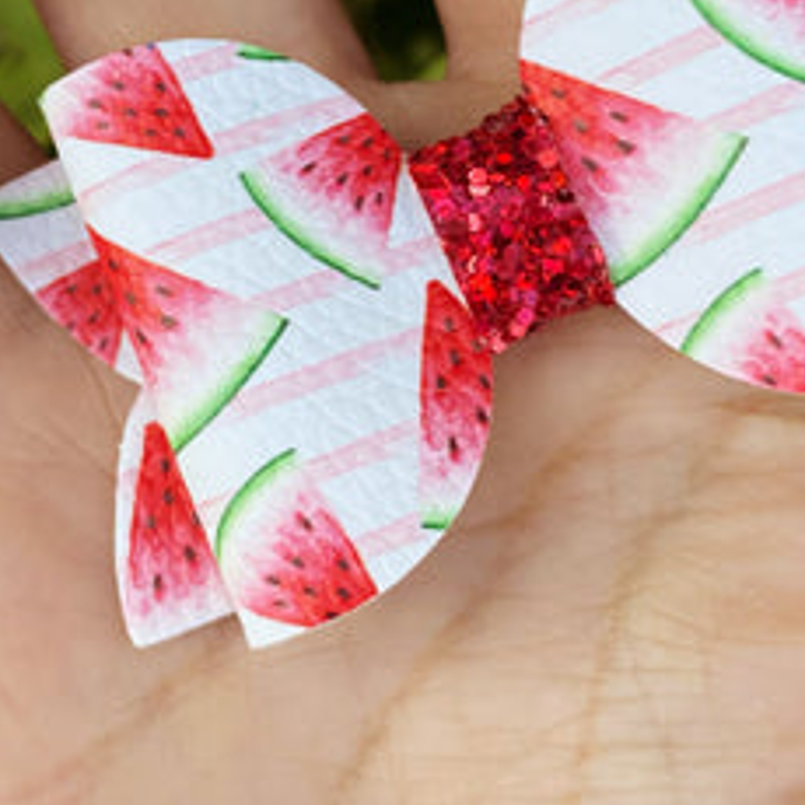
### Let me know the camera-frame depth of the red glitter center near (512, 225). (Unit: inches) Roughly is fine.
The red glitter center near (512, 225) sits about 8 in away.

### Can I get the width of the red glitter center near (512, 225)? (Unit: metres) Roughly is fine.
Roughly 0.01 m.

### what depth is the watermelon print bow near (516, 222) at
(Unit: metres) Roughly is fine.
Maybe 0.20 m.

